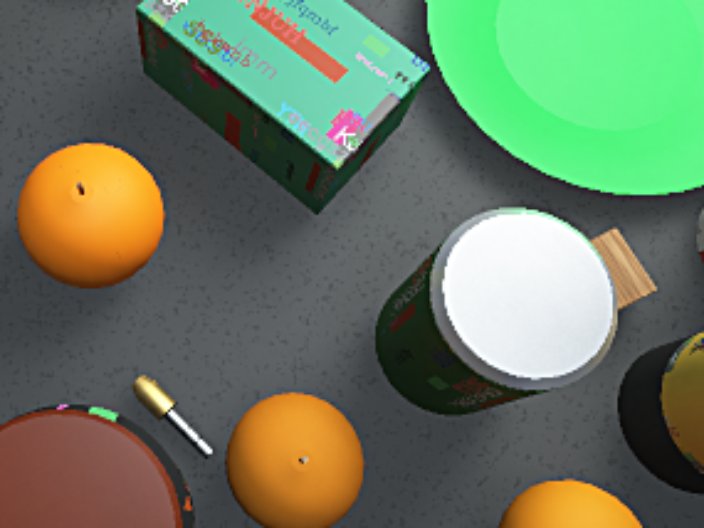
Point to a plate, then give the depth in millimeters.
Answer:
[613,33], 499 millimeters

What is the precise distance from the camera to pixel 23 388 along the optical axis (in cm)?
38.1

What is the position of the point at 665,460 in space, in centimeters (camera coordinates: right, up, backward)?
(14.4, -9.3, -41.0)

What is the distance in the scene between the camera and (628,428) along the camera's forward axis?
42.9 centimetres

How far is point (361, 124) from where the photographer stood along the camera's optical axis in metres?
0.38

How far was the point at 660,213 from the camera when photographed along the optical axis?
1.558 ft

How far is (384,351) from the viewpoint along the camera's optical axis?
0.40m

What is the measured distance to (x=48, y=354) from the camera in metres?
0.39

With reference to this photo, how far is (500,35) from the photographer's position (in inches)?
19.10

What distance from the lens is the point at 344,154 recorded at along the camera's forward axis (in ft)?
1.24
